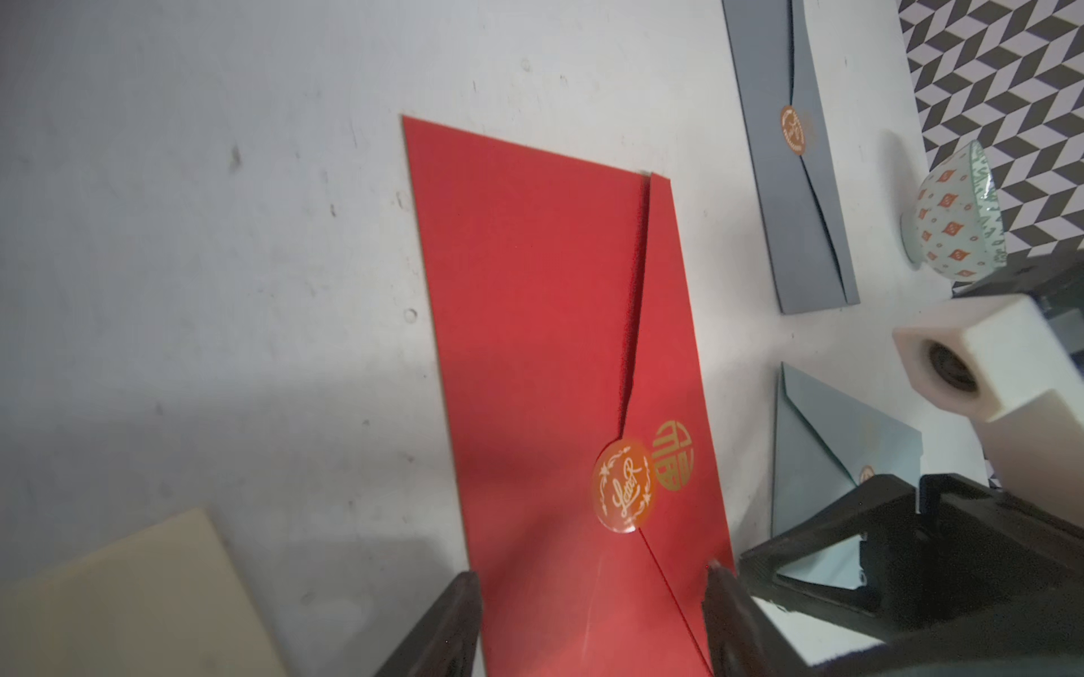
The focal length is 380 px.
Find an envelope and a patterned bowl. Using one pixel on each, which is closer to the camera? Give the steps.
Envelope: pixel (555, 266), depth ~ 13.7 cm
Patterned bowl: pixel (954, 236), depth ~ 32.0 cm
Compare the depths: 13.7 < 32.0
Closer: envelope
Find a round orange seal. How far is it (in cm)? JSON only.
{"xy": [623, 487], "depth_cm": 14.2}
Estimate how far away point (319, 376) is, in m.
0.09
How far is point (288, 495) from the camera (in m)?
0.09
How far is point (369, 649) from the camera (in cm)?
9.3
